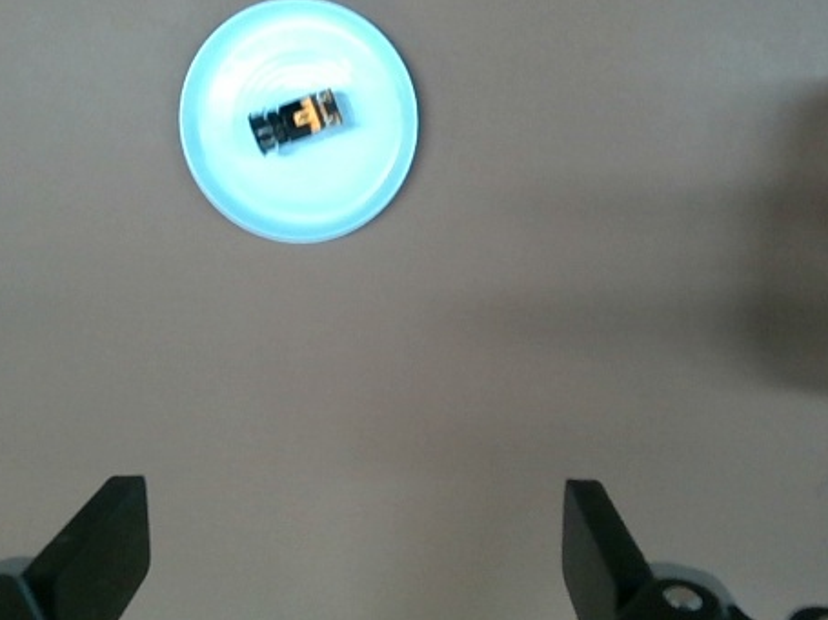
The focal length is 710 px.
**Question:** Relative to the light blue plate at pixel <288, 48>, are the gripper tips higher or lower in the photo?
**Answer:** lower

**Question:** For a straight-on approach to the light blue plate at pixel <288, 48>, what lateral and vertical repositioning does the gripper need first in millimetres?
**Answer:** 77 mm to the left / 185 mm up

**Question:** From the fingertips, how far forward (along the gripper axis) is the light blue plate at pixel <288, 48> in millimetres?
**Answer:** 396 mm

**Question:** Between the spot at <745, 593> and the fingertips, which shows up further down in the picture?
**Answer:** the spot at <745, 593>

